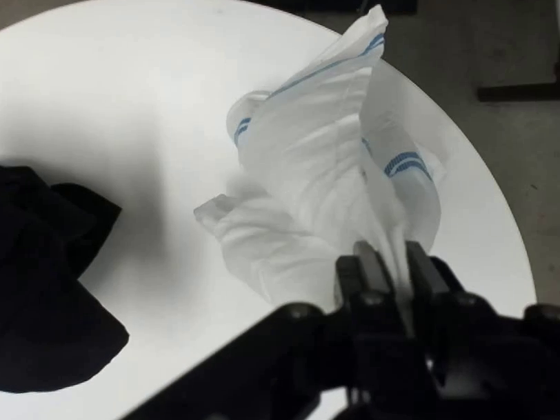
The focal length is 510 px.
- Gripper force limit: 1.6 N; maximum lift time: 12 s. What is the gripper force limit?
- The gripper force limit is 1.6 N.
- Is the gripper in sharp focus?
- No, the gripper looks somewhat blurry.
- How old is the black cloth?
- I can't tell its age from the photo.
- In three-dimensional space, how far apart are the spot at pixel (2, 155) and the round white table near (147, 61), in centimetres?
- Best guess: 20.6 cm.
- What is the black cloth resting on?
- The round white table.
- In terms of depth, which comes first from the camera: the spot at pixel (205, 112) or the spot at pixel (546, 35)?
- That would be the spot at pixel (205, 112).
